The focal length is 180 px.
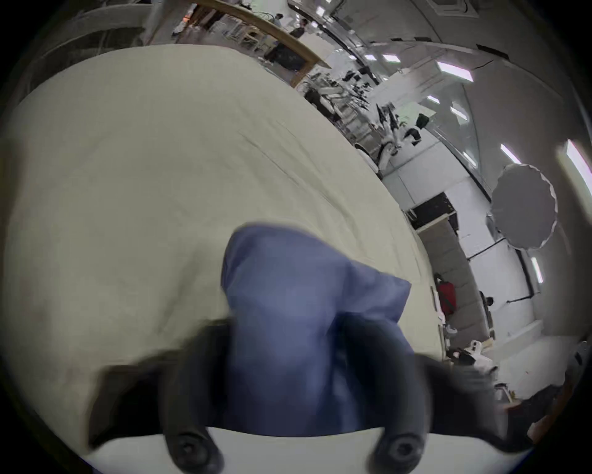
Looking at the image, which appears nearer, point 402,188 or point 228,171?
point 228,171

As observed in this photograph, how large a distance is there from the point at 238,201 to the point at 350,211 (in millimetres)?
240

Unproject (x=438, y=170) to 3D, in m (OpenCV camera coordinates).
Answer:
(2.588, -1.220, 2.344)

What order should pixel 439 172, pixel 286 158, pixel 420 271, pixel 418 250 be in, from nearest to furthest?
pixel 286 158 → pixel 420 271 → pixel 418 250 → pixel 439 172

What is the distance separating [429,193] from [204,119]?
133.68 inches

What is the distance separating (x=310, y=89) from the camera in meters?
2.642

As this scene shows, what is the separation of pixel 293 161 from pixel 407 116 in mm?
5161

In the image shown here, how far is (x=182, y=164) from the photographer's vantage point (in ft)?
0.402

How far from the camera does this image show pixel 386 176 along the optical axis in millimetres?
3264

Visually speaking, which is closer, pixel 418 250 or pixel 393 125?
pixel 418 250

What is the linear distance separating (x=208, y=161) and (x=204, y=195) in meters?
0.043

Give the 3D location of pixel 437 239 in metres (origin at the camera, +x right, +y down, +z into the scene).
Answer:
(1.265, 0.016, 1.238)

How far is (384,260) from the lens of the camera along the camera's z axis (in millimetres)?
355

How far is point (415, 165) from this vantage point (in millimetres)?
2760

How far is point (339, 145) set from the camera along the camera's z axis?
0.599m

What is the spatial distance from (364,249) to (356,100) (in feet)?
15.537

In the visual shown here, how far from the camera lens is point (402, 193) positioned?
9.438ft

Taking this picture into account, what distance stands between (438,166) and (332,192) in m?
3.481

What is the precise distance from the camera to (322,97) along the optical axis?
2670mm

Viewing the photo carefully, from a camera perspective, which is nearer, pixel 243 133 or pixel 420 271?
pixel 243 133

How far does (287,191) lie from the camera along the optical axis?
0.698 ft

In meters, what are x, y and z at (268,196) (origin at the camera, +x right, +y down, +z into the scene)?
(-0.030, -0.045, 0.184)

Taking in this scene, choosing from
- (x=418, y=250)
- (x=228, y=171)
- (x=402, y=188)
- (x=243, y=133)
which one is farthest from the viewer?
(x=402, y=188)
